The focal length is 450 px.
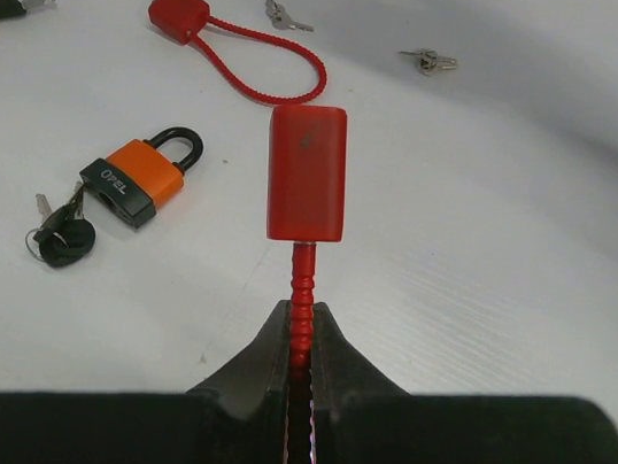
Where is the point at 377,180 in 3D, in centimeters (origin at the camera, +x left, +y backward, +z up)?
(-4.6, -30.2, 3.4)

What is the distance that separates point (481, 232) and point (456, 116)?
0.315ft

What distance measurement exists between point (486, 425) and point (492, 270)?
270mm

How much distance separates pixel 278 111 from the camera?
0.103 meters

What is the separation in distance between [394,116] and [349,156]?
2.02 inches

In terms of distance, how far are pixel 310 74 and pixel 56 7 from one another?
198 millimetres

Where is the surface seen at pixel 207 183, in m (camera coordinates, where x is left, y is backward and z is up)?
(0.065, -0.288, 0.031)

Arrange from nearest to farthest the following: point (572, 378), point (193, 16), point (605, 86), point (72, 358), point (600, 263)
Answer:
1. point (72, 358)
2. point (572, 378)
3. point (600, 263)
4. point (193, 16)
5. point (605, 86)

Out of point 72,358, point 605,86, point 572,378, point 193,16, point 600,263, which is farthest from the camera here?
point 605,86

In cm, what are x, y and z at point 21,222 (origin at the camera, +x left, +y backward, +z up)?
(17.0, -26.4, 0.6)

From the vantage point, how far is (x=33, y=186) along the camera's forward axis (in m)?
0.275

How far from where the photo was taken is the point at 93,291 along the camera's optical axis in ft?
0.819

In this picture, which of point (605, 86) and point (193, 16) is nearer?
point (193, 16)

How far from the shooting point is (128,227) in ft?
0.882

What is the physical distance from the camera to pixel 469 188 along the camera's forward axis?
0.307 meters

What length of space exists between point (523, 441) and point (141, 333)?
24.0 cm

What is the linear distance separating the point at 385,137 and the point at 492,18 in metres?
0.170

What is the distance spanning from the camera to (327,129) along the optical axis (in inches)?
4.05

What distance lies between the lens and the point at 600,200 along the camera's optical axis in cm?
31.5

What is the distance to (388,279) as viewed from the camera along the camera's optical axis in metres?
0.271

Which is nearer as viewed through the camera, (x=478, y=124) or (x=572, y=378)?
(x=572, y=378)

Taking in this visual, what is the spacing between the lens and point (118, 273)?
10.06 inches
